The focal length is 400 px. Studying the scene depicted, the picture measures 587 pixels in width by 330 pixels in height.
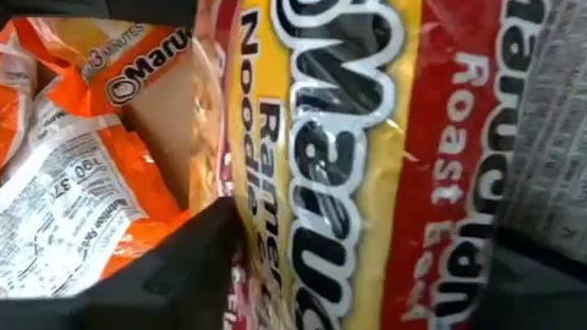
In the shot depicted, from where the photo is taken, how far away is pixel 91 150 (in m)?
0.16

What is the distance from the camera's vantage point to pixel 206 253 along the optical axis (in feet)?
0.24

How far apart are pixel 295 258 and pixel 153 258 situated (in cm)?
2.6

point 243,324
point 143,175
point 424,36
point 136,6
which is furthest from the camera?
point 143,175

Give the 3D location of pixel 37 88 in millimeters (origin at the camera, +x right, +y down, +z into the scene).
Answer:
(-120, -36, 177)

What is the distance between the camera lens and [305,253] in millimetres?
75

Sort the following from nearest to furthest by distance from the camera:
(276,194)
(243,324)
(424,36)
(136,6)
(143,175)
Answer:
(424,36)
(276,194)
(243,324)
(136,6)
(143,175)

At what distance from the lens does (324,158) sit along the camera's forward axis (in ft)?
0.22

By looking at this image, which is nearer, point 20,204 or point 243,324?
point 243,324

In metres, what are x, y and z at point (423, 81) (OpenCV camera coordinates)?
(0.019, -0.012, 0.058)

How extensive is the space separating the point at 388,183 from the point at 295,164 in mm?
19

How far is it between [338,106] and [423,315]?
0.04 metres

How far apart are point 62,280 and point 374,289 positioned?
13.5cm

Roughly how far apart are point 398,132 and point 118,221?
0.400 ft

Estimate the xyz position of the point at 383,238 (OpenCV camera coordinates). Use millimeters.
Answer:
(14, 11, 64)

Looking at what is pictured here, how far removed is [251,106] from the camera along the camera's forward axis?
86 millimetres

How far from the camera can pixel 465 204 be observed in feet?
0.20

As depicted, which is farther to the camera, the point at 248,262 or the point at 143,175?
the point at 143,175

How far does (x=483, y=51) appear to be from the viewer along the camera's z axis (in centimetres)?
5.8

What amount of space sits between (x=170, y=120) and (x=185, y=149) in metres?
0.01

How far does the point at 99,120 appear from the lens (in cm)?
16.2

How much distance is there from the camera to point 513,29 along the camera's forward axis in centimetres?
5.8
